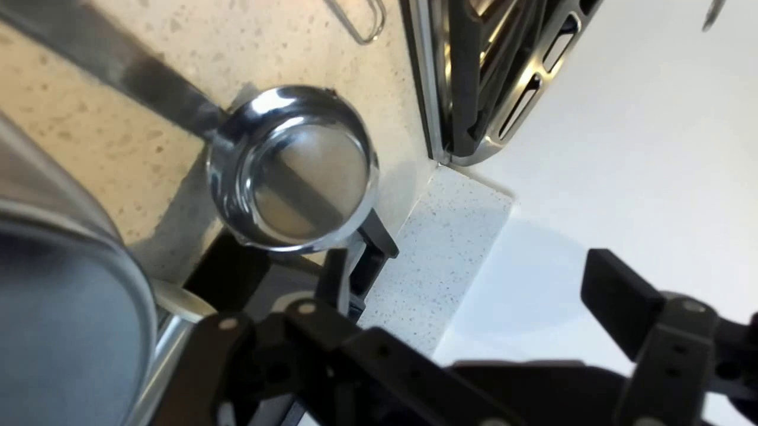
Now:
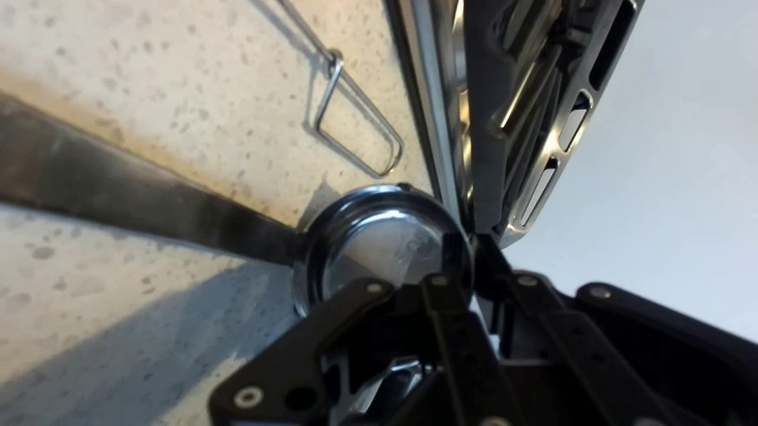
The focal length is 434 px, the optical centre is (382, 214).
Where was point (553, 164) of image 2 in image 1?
[535, 85]
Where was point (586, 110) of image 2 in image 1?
[573, 34]
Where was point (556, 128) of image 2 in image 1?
[541, 48]
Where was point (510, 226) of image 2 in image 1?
[487, 138]
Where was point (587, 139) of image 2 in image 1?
[571, 65]
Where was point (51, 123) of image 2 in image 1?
out of view
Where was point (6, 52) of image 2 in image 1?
out of view
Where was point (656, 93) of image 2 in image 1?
[643, 24]
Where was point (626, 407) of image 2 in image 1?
on the gripper
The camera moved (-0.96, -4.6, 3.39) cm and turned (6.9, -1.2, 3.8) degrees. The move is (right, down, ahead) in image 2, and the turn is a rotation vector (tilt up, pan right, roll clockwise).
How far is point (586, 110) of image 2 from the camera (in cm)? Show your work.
Match in image 1: (573, 34)
Lens distortion: small
Without the rotation = (573, 34) rotated by (-6.9, 1.2, -3.8) degrees = (565, 79)
Disparity in y = 79 - 110 = -31 px
Pixels from centre = 79 - 214 = -135 px
Depth = (focal length * move down - pixels from centre * move ahead) / disparity = (434 * (-4.6) - (-135) * 3.39) / (-31) = (-1996.4 - (-457.65)) / (-31) = -1538.75 / (-31) = 49.6 cm
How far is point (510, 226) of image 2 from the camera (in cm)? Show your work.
Match in image 1: (487, 138)
Lens distortion: small
Without the rotation = (487, 138) rotated by (-6.9, 1.2, -3.8) degrees = (492, 184)
Disparity in y = 184 - 226 = -42 px
Pixels from centre = 184 - 214 = -30 px
Depth = (focal length * move down - pixels from centre * move ahead) / disparity = (434 * (-4.6) - (-30) * 3.39) / (-42) = (-1996.4 - (-101.7)) / (-42) = -1894.7 / (-42) = 45.1 cm
